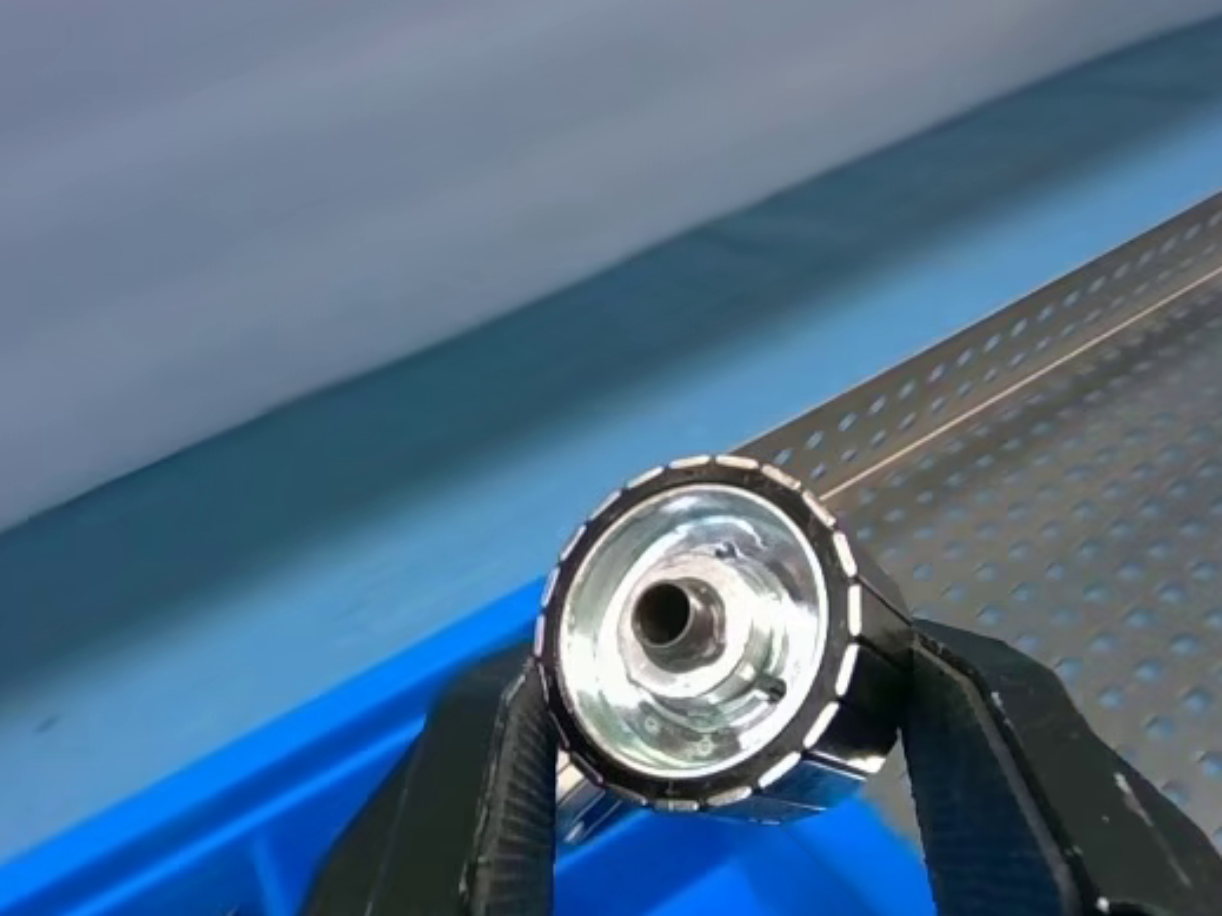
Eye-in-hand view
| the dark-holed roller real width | 1.6 inches |
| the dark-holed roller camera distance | 4.0 inches |
